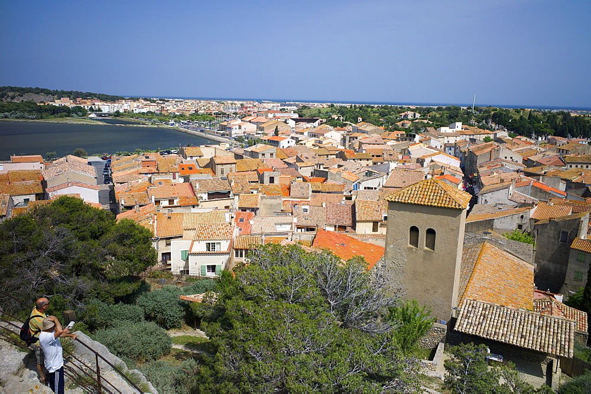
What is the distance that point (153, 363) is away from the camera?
13.1 m

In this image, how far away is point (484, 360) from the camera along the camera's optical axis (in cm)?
967

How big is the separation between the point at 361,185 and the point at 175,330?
2721 cm

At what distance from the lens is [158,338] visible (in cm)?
1435

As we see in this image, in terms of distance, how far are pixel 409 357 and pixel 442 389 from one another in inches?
65.8

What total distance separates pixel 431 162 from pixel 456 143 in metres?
27.6

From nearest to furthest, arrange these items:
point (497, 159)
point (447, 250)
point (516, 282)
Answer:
point (447, 250)
point (516, 282)
point (497, 159)

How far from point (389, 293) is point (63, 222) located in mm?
14476

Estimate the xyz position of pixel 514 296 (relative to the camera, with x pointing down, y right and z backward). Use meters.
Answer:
(3.58, 7.86, -14.88)

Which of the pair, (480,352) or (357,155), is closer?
(480,352)

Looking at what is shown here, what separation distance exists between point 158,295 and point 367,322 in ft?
35.3

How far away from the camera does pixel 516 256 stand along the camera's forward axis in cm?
1922

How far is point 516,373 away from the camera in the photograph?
920 centimetres

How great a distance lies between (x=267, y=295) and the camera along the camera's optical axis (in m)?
10.2

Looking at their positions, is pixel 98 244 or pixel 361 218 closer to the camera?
pixel 98 244

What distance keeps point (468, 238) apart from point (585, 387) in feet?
35.0

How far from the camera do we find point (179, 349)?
15.2 metres

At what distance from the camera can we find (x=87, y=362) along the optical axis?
9.19 meters

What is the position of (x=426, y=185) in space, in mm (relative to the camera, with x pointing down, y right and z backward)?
(-365, 4280, -13492)

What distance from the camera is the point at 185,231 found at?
963 inches

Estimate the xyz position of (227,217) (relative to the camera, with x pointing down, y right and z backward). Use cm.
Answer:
(134, -442, -2681)

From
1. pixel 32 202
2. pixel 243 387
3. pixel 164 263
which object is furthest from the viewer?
pixel 32 202

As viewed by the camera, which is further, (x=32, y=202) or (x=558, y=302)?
(x=32, y=202)
